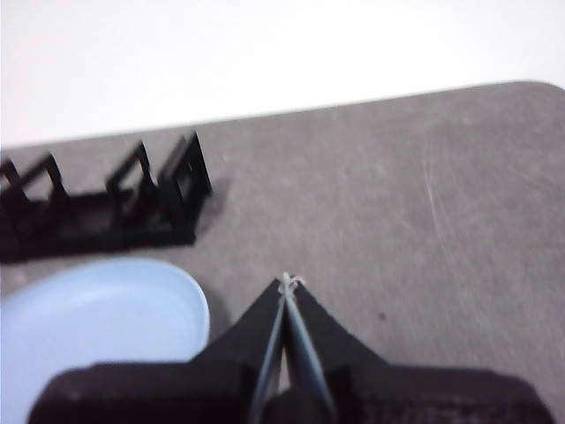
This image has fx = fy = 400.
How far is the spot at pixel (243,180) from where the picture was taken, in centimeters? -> 52.7 cm.
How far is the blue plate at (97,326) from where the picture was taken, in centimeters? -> 32.7 cm.
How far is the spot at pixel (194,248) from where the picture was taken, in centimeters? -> 40.6 cm.
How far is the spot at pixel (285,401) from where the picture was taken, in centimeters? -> 9.2 cm.
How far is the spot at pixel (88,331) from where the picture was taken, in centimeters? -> 32.2 cm.
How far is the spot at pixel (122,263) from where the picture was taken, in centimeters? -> 35.5 cm.
